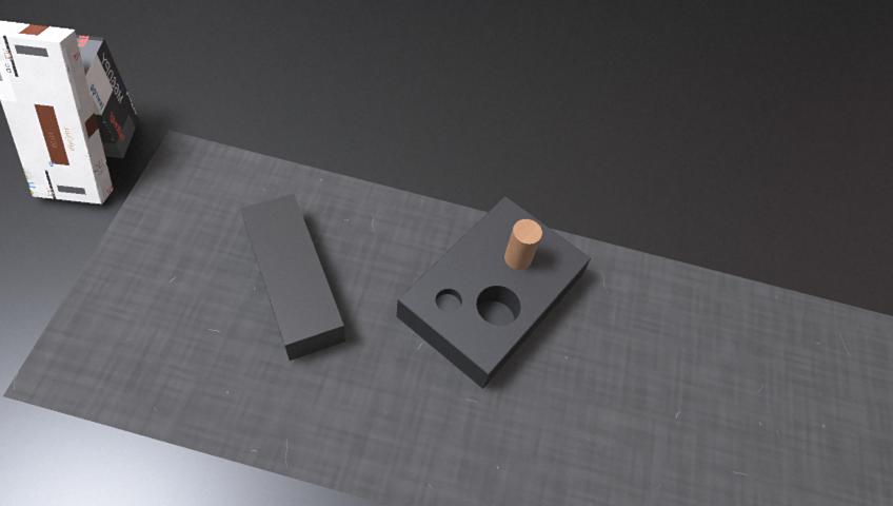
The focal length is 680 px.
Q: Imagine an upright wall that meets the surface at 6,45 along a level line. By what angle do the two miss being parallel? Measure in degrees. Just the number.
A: 20
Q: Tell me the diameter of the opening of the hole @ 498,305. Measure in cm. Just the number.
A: 2.8
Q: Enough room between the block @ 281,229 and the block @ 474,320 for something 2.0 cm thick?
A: Yes.
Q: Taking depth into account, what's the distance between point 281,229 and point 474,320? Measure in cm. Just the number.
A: 13.5
